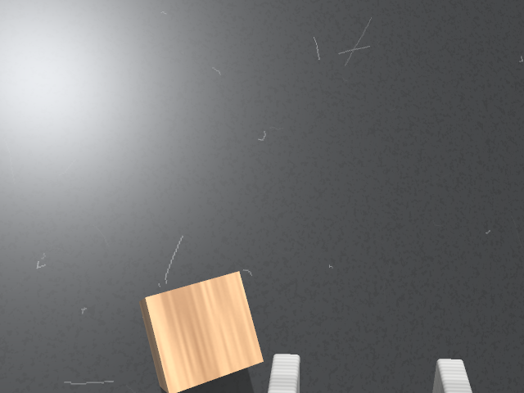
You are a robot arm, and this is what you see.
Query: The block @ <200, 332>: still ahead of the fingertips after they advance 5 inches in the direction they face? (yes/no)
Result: no
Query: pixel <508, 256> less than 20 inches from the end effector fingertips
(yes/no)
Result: yes
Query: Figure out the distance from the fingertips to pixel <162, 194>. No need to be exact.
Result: 6 inches
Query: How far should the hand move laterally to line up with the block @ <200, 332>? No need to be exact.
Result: left: 2 inches
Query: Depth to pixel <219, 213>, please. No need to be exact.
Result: 10 inches
